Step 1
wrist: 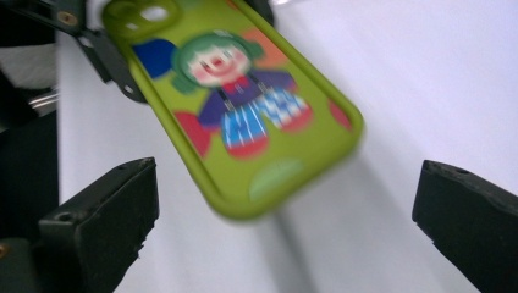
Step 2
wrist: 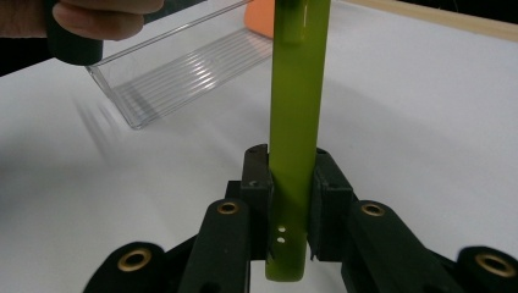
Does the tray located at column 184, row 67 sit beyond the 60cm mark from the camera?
Nope
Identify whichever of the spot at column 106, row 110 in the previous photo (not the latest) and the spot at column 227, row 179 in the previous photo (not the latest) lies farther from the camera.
The spot at column 106, row 110 in the previous photo (not the latest)
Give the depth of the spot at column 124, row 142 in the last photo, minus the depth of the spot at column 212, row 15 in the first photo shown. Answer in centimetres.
10.1cm
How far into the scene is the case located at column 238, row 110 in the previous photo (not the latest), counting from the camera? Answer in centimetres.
12.1cm
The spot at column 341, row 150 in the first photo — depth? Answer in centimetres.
11.0cm
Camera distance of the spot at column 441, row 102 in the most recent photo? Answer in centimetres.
23.7cm
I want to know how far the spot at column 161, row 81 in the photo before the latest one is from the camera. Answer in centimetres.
13.1cm
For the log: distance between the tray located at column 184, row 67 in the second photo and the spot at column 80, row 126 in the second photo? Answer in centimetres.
13.4cm
